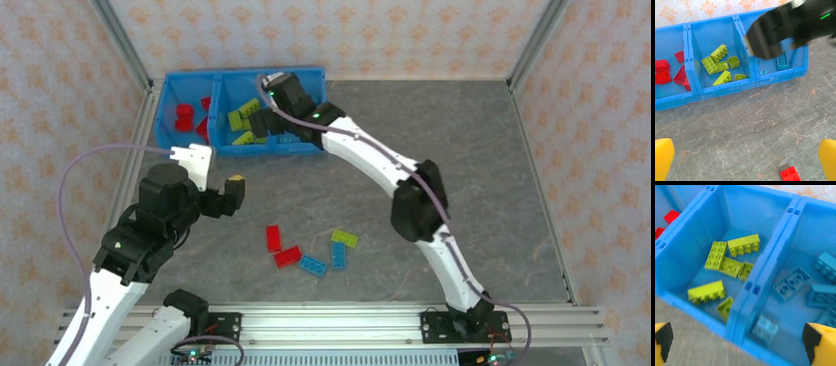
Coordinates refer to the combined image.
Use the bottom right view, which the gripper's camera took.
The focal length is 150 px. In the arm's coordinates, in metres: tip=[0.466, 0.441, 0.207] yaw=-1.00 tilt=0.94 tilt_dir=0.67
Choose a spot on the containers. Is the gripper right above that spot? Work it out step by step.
Containers: pixel (758, 287)
Spot straight below the gripper: (749, 341)
Gap right in the picture ~ 0.016 m
Gap up in the picture ~ 0.056 m
Picture right, in the arm's axes = (cos(yaw), sin(yaw)) = (cos(-1.00), sin(-1.00)) = (0.540, -0.841)
Picture up, in the arm's axes = (-sin(yaw), cos(yaw)) = (0.841, 0.540)
Move = gap right * picture right + gap up * picture up = 0.016 * (0.540, -0.841) + 0.056 * (0.841, 0.540) = (0.056, 0.017) m
New position = tip + move = (0.466, 0.441) + (0.056, 0.017) = (0.522, 0.458) m
Distance to move = sqrt(0.056**2 + 0.017**2) = 0.059 m
Lined up (within 0.02 m)? 0.059 >= 0.02, so no
